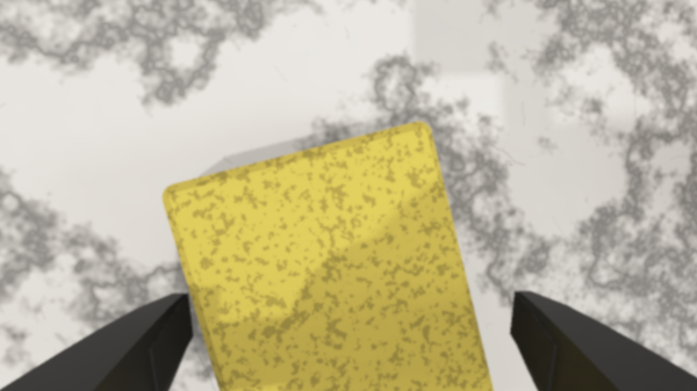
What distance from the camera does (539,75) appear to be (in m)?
0.138

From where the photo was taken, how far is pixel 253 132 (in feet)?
0.406

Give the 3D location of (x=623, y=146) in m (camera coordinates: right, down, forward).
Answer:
(0.087, -0.015, 0.143)

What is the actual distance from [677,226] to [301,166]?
128 millimetres

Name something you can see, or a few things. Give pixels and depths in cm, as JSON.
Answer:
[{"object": "sponge", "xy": [332, 277], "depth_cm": 10.4}]

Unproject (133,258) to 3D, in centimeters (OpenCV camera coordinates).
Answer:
(-5.7, 1.7, 12.0)

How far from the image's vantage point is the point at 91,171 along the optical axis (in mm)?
117

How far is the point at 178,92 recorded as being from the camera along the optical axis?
0.120m

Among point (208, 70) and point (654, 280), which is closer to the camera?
point (208, 70)

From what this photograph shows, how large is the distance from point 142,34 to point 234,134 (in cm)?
3.4

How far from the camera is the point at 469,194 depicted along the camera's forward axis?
0.444ft

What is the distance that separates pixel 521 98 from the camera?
0.137 meters

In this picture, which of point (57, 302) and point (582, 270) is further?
point (582, 270)

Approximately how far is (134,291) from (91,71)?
0.059m

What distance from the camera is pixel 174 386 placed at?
123mm

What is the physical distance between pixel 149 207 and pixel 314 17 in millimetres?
68

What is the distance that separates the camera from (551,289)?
0.141 metres
